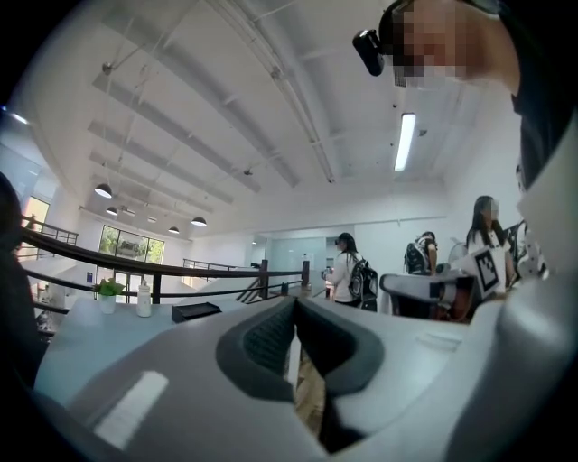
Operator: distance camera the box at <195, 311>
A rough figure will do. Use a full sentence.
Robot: Seen from the camera, the box at <195, 311> lies at a depth of 58 centimetres.
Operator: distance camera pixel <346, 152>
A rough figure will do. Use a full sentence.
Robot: Seen from the camera, pixel <346, 152> lies at a depth of 274 centimetres.
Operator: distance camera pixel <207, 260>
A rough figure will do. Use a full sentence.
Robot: Seen from the camera, pixel <207, 260> lies at a depth of 554 centimetres.
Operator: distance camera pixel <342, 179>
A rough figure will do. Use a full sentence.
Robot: Seen from the camera, pixel <342, 179> lies at a depth of 355 centimetres.
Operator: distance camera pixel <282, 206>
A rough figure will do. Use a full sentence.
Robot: Seen from the camera, pixel <282, 206> lies at a depth of 432 centimetres.
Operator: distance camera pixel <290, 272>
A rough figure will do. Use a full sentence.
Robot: Seen from the camera, pixel <290, 272> lies at a depth of 262 centimetres.
